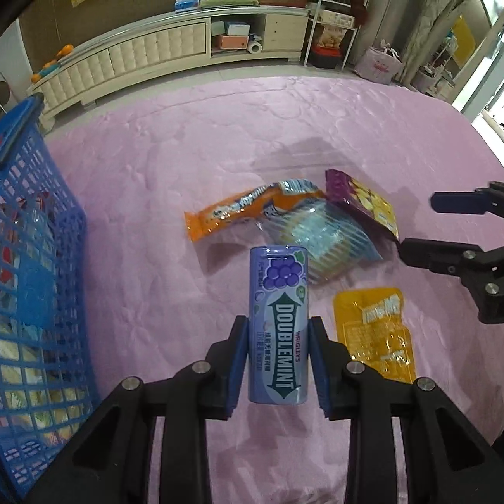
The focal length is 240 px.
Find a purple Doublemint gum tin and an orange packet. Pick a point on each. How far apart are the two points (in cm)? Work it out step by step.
Purple Doublemint gum tin: at (279, 326), depth ≈ 9.9 cm
Orange packet: at (230, 213), depth ≈ 16.1 cm
Offset in the image plane ≈ 6.9 cm
Depth offset = 16.1 - 9.9 = 6.2 cm
Total distance = sqrt(offset in the image plane^2 + depth offset^2) = sqrt(6.9^2 + 6.2^2) = 9.3 cm
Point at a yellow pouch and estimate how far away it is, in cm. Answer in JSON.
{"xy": [378, 330], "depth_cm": 15.8}
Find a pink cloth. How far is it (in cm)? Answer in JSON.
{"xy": [195, 136], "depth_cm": 21.7}
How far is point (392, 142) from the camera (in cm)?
25.8
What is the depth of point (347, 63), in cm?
119.1
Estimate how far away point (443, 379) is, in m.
0.152
